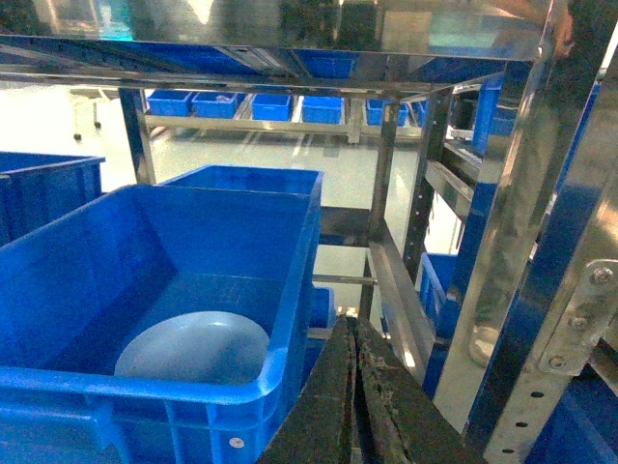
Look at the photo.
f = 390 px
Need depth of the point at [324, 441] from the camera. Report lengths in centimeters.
6.2 centimeters
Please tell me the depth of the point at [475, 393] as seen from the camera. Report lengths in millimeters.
383 millimeters
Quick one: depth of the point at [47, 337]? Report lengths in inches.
18.9 inches
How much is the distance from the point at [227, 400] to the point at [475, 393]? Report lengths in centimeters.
26.7 centimeters
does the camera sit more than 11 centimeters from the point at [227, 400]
Yes
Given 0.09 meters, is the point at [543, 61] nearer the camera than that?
No
